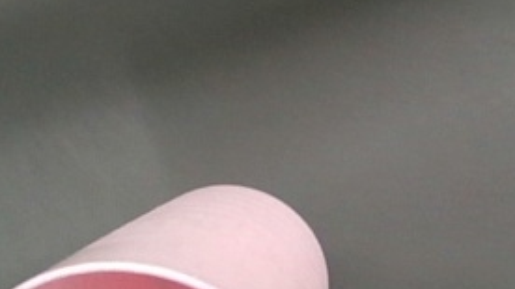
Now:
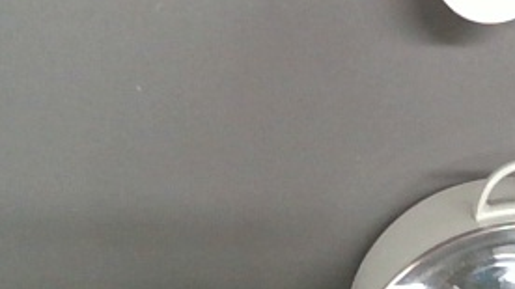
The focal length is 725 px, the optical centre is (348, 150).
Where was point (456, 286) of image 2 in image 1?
out of view
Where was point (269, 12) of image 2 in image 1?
hidden
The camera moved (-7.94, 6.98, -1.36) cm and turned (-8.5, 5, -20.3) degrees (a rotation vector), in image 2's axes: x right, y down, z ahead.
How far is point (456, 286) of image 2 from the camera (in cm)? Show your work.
Match in image 1: out of view, so can't triangulate
Depth ≈ 55.9 cm
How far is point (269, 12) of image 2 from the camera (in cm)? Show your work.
Match in image 1: hidden, so can't triangulate
Depth ≈ 55.4 cm
